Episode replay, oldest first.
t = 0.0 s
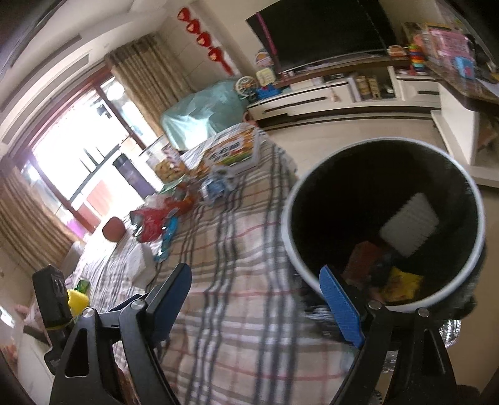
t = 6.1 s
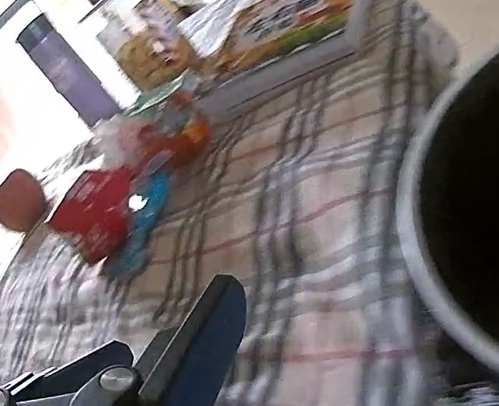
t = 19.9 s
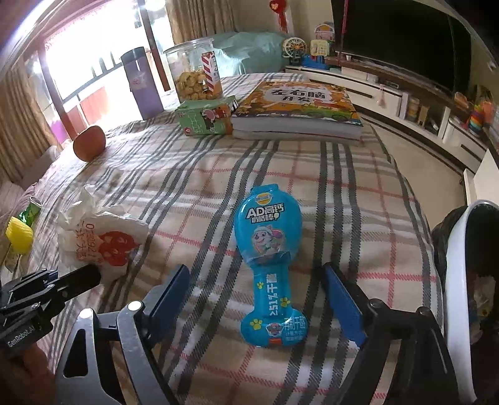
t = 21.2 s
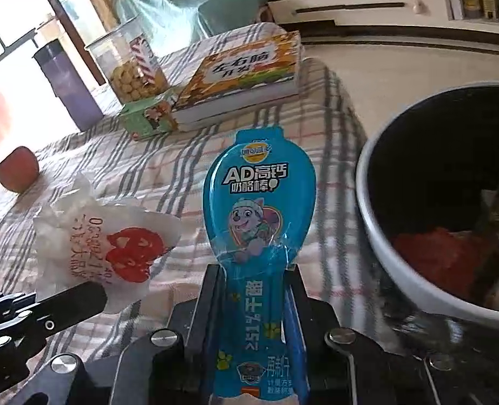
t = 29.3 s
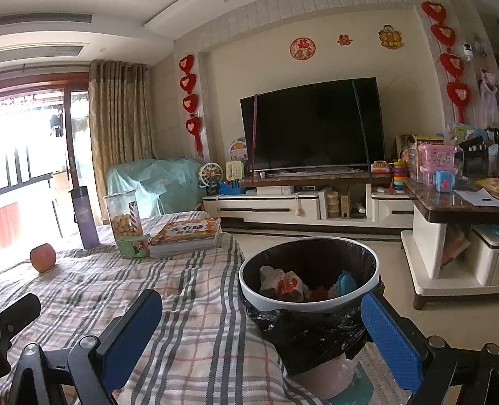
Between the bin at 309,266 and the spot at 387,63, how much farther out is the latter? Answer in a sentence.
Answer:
In this image, the spot at 387,63 is behind the bin at 309,266 by roughly 111.0 cm.
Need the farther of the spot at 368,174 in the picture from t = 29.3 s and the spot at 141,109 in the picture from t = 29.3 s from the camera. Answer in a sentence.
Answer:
Of the spot at 368,174 in the picture from t = 29.3 s and the spot at 141,109 in the picture from t = 29.3 s, the one farther from the camera is the spot at 141,109 in the picture from t = 29.3 s.
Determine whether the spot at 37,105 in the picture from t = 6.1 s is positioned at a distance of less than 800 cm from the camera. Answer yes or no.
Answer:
Yes
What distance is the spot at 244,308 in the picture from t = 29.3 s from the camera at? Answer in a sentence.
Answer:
By my estimate, the spot at 244,308 in the picture from t = 29.3 s is 26.7 cm from the camera.
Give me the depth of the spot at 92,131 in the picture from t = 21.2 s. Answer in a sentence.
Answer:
In camera coordinates, the spot at 92,131 in the picture from t = 21.2 s has a depth of 57.1 cm.
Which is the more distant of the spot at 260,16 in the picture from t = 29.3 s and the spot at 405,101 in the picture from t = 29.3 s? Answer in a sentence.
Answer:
Of the spot at 260,16 in the picture from t = 29.3 s and the spot at 405,101 in the picture from t = 29.3 s, the camera is farther from the spot at 260,16 in the picture from t = 29.3 s.
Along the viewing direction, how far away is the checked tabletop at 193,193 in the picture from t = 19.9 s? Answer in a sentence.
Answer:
Seen from the camera, the checked tabletop at 193,193 in the picture from t = 19.9 s lies at a depth of 16.5 cm.
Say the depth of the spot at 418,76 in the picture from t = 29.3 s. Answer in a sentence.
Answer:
The distance from the camera to the spot at 418,76 in the picture from t = 29.3 s comes out to 139.9 cm.
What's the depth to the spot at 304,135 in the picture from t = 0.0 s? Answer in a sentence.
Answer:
The depth of the spot at 304,135 in the picture from t = 0.0 s is 143.1 cm.
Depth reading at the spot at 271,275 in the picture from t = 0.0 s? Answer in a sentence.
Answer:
The spot at 271,275 in the picture from t = 0.0 s has a depth from the camera of 16.8 cm.
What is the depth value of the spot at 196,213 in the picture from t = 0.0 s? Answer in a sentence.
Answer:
From the lens, the spot at 196,213 in the picture from t = 0.0 s is about 32.7 cm away.
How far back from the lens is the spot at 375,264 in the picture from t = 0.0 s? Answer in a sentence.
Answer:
In camera coordinates, the spot at 375,264 in the picture from t = 0.0 s has a depth of 20.2 cm.
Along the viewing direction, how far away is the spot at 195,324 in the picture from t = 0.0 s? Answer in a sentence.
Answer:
The spot at 195,324 in the picture from t = 0.0 s sits 17.5 cm from the camera.
